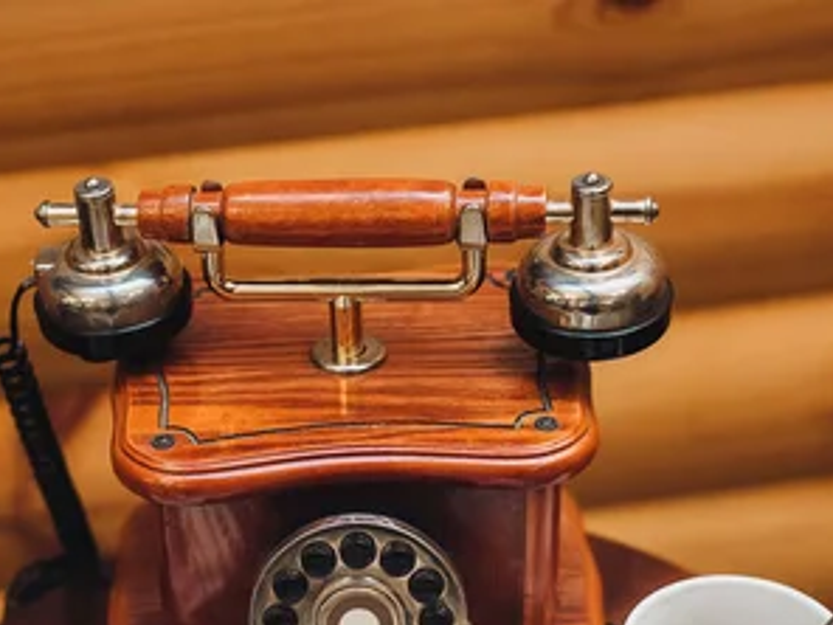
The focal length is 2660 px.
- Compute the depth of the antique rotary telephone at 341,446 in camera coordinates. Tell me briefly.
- 962 millimeters.
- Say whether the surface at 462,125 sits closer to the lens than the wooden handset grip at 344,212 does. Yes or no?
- No
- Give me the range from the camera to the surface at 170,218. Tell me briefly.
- Somewhere near 968 millimeters.
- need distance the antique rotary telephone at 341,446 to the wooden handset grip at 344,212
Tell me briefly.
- My estimate is 84 millimeters.
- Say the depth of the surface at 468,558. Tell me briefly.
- Maybe 1001 millimeters.
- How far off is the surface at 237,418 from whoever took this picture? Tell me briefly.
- That's 977 millimeters.
